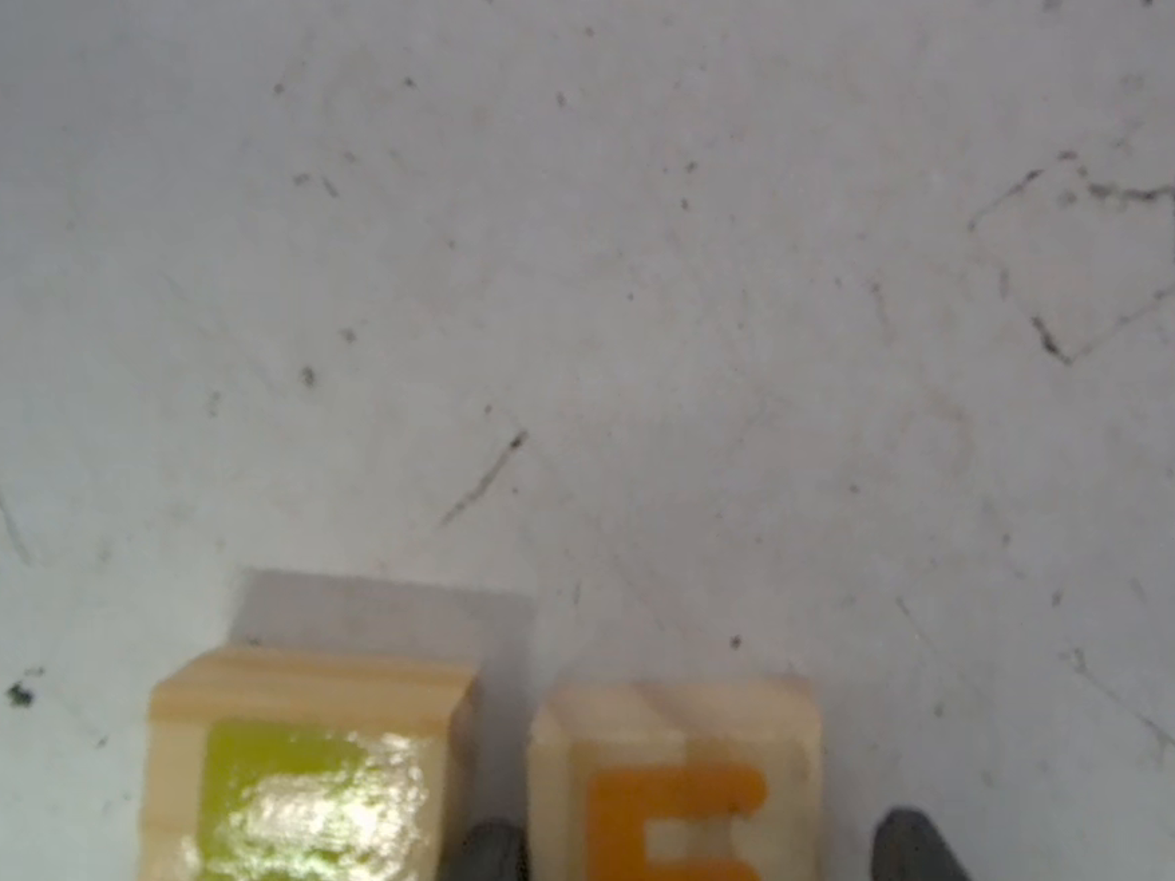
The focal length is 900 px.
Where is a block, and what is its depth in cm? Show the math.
Pixel: (676, 777)
Opposite edges: (533, 872), (820, 864)
Span in the image = sqrt((820 - 533)^2 + (872 - 864)^2) = 287 px
Real span: about 2.8 cm
Distance from the camera = focal length * real span / span in the image = 900 * 2.8 / 287 = 8.8 cm
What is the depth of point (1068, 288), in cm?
10.3
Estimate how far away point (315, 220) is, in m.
0.103
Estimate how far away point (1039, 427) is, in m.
0.103
